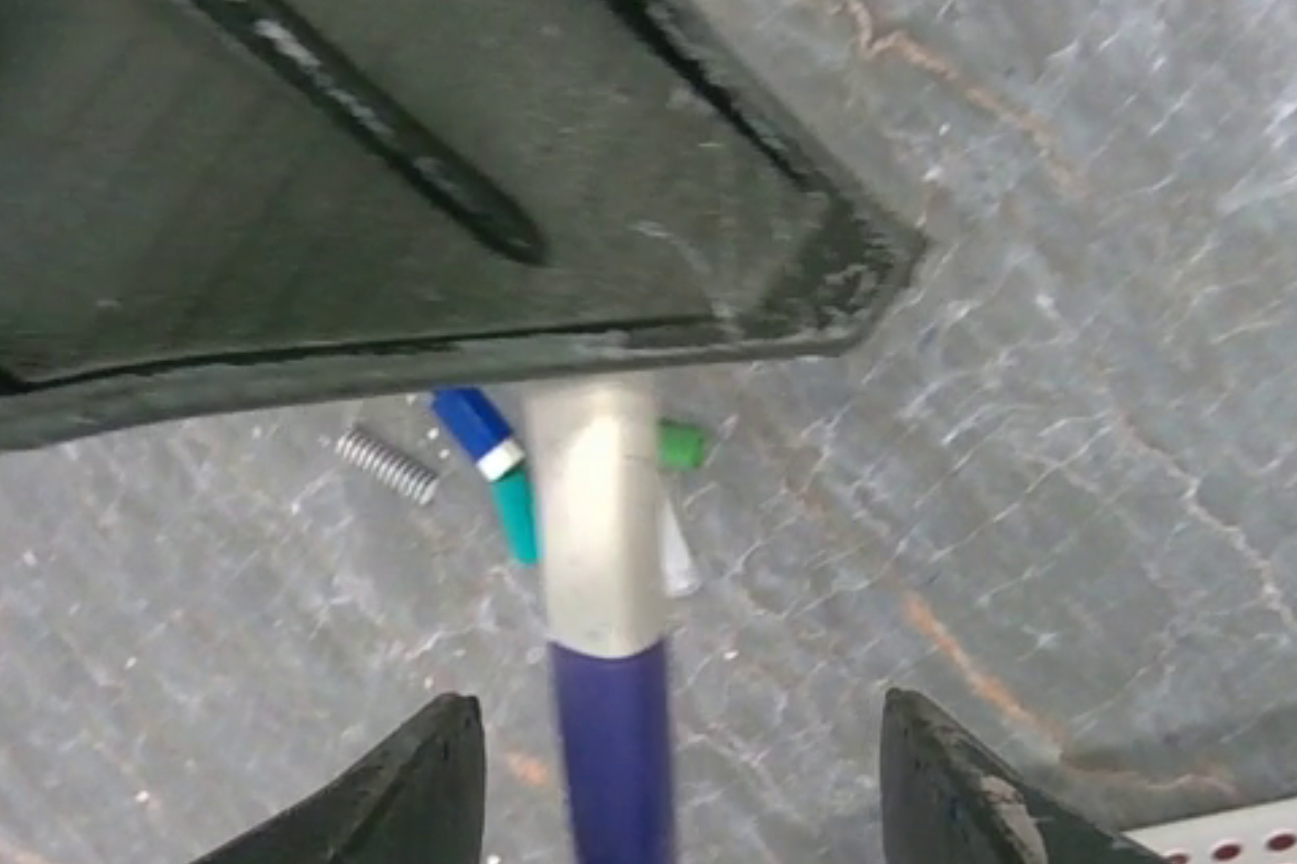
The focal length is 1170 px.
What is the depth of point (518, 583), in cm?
40.2
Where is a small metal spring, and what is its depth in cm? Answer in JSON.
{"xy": [361, 448], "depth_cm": 39.2}
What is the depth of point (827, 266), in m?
0.11
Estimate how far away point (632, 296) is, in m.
0.10
